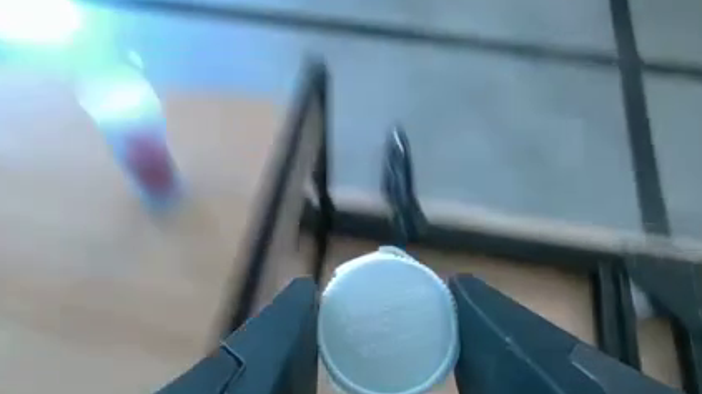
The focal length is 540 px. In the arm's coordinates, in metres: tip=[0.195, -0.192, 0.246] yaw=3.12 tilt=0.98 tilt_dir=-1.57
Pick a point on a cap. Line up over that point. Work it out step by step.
Cap: pixel (386, 306)
Where the gripper would land: (388, 297)
Error right in the picture ≈ -0.001 m
Error up in the picture ≈ -0.007 m
Picture right, in the arm's axes = (cos(yaw), sin(yaw)) = (cos(3.12), sin(3.12)) = (-1.000, 0.022)
Picture up, in the arm's axes = (-sin(yaw), cos(yaw)) = (-0.022, -1.000)
Move = error right * picture right + error up * picture up = -0.001 * (-1.000, 0.022) + (-0.007) * (-0.022, -1.000) = (0.001, 0.007) m
Goal = tip + move = (0.195, -0.192) + (0.001, 0.007) = (0.196, -0.185) m
Distance to move = sqrt(0.001^2 + 0.007^2) = 0.007 m
Lined up already (within 0.02 m)? 0.007 < 0.02, so yes
